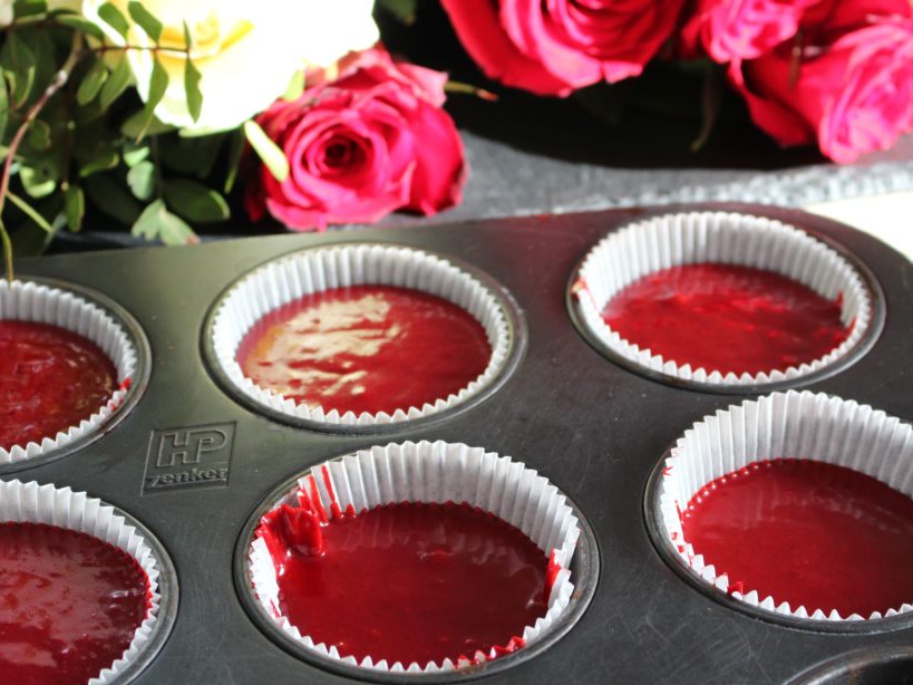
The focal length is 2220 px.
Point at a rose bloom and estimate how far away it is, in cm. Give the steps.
Pixel: (361, 146)
Edges: (245, 199), (446, 114)
Size in the image = sqrt((446 - 245)^2 + (199 - 114)^2) = 218 px
True size ≈ 5.6 cm
Depth = focal length * true size / size in the image = 2220 * 5.6 / 218 = 57.0 cm
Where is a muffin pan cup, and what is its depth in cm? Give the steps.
Pixel: (427, 486)
Edges: (242, 549), (581, 524)
Size in the image = sqrt((581 - 242)^2 + (549 - 524)^2) = 340 px
True size ≈ 7.4 cm
Depth = focal length * true size / size in the image = 2220 * 7.4 / 340 = 48.3 cm
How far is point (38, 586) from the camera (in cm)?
47.5
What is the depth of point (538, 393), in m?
0.505
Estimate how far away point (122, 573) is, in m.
0.475
